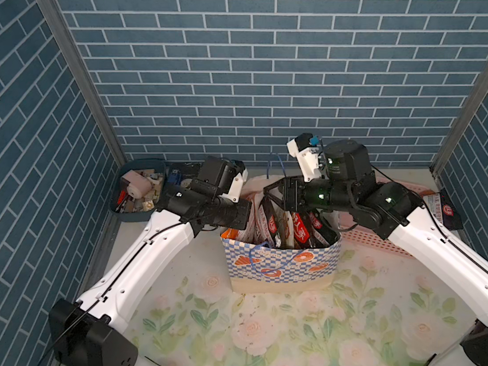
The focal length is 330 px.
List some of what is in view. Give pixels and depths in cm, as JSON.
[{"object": "teal stationery tray", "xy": [141, 183], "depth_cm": 110.8}]
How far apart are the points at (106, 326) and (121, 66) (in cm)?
81.6
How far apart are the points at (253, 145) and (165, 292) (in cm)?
57.6
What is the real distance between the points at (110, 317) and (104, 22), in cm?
80.0
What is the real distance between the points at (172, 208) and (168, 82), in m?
0.623
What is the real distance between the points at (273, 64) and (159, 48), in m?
0.327
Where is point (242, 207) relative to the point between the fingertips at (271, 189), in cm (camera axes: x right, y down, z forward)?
-6.2, 3.8, -0.3
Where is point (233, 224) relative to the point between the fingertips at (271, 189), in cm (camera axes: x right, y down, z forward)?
-8.3, 7.4, 0.1
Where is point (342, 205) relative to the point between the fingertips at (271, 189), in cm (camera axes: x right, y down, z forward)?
12.3, 3.1, -12.9
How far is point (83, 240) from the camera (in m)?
0.990
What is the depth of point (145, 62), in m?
0.956
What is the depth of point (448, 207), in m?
0.971
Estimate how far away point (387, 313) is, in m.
0.888
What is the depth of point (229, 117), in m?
1.101
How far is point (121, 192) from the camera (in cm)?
111.5
